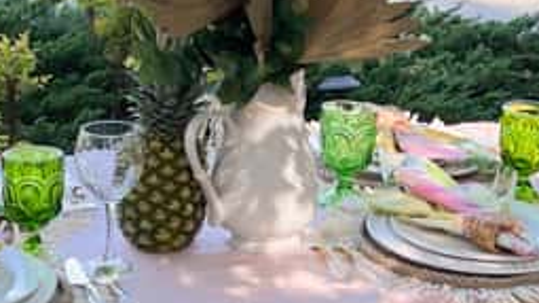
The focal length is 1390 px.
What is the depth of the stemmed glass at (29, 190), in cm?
191.8
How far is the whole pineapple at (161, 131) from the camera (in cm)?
195.9
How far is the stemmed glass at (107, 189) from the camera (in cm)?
199.2
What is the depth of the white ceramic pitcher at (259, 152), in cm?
197.9
